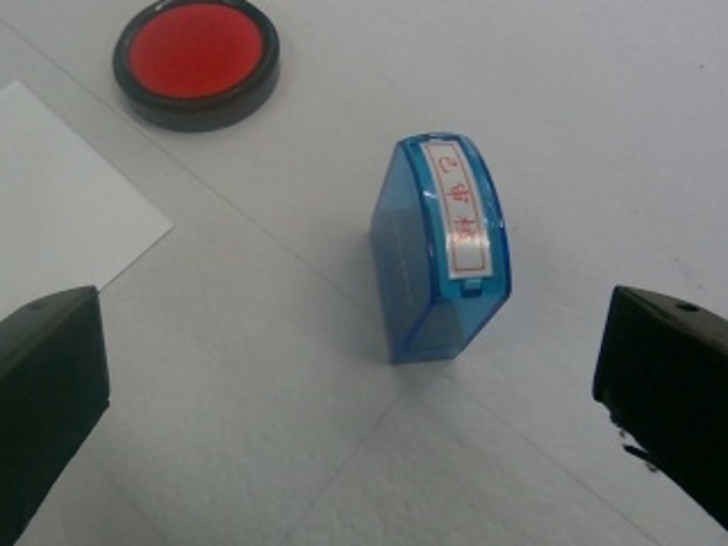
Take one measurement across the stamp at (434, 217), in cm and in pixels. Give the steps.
True size ~ 6.5 cm
Endpoints: (420, 134), (458, 354)
Size in the image = sqrt((458 - 420)**2 + (354 - 134)**2) = 223 px
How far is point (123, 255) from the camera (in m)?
0.18
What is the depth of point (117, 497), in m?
0.15
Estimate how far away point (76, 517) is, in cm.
14.4
